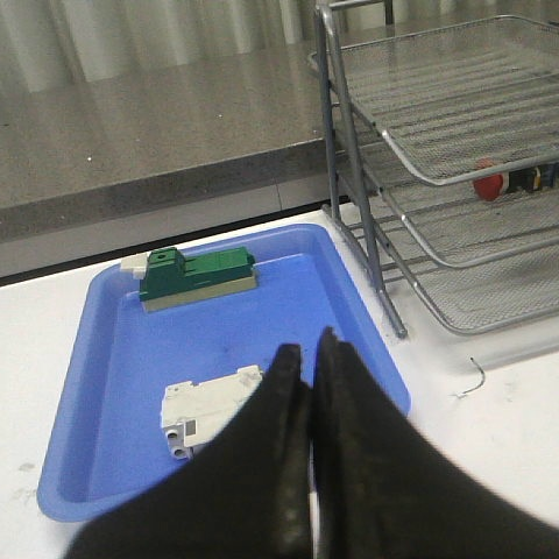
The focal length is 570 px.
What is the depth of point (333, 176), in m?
0.645
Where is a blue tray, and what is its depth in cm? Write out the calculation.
Location: (108, 454)
Edges: (58, 406), (362, 305)
Apparent size = √((362 − 58)² + (406 − 305)²) = 320 px
Physical size ≈ 26.0 cm
Distance = focal length × physical size ÷ apparent size = 570 × 26.0 ÷ 320 = 46.3 cm
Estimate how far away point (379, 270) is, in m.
0.543
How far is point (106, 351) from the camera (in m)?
0.540
